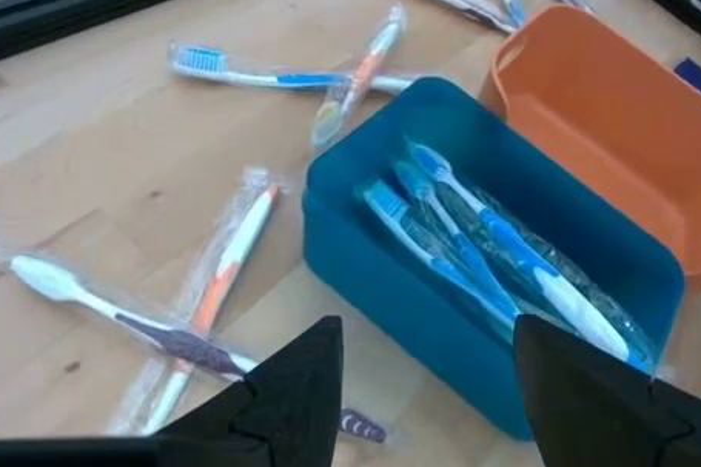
Operator: From the point of view of a person staring straight into this camera, is the orange tray @ (630, 130) toward their left or right?
Options: left | right
Robot: left
Operator: To spot the orange tray @ (630, 130) near the beginning of an edge-to-edge sweep of the photo, should the sweep begin at the left or right edge?
Options: right | left
Robot: right
